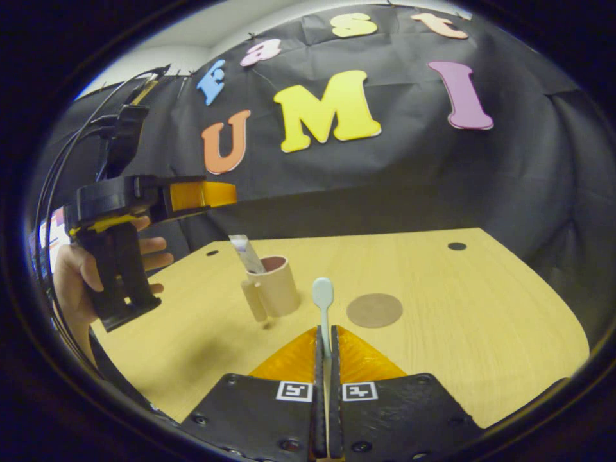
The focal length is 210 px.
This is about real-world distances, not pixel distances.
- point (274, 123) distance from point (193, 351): 32.4 in
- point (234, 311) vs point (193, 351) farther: point (234, 311)
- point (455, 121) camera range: 15.9 in
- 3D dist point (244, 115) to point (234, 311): 33.9 in
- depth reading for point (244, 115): 29.6 in
